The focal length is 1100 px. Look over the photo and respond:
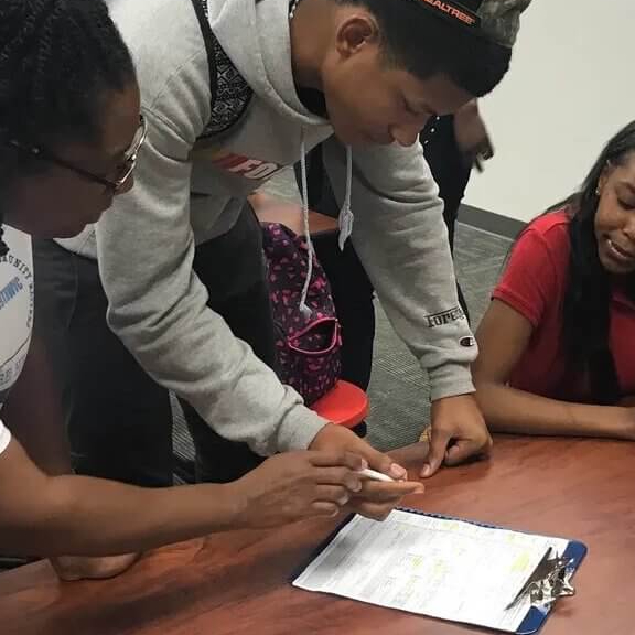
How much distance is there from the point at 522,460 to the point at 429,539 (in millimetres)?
250

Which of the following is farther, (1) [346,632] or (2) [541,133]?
(2) [541,133]

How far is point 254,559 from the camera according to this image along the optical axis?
4.08ft

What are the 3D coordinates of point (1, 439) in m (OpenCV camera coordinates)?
(-0.27, 0.10, 0.95)

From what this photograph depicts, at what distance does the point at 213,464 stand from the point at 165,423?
0.16m

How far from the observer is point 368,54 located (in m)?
1.18

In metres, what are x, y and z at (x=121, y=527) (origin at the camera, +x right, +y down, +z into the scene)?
(-0.19, 0.20, 1.06)

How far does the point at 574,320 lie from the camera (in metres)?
1.74

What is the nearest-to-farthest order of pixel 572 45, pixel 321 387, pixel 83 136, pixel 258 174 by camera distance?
1. pixel 83 136
2. pixel 258 174
3. pixel 321 387
4. pixel 572 45

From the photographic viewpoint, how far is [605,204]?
5.56 feet

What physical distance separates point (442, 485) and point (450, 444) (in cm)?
8

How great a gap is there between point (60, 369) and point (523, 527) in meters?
0.64

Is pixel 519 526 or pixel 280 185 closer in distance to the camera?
pixel 519 526

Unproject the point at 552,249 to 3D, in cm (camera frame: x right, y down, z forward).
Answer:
(37, -11, 174)

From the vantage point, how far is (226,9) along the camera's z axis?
116 centimetres

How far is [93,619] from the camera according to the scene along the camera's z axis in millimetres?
1134

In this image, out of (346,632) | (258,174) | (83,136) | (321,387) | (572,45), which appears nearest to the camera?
(83,136)

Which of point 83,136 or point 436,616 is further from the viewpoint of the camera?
point 436,616

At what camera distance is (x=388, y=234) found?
5.21 ft

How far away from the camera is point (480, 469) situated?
57.1 inches

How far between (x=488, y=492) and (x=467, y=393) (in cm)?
20

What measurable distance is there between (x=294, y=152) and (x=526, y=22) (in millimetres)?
2954

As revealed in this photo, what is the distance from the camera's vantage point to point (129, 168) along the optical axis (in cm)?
100
